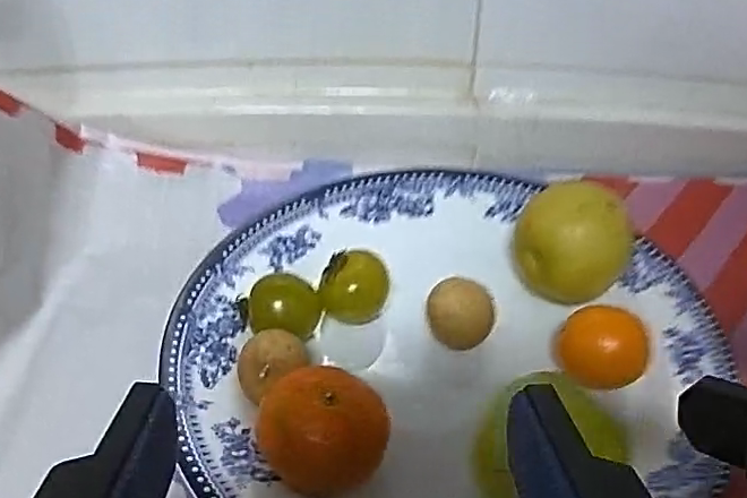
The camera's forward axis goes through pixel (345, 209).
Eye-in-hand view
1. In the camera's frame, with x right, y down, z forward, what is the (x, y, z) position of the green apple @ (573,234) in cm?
[8.8, 0.6, 25.6]
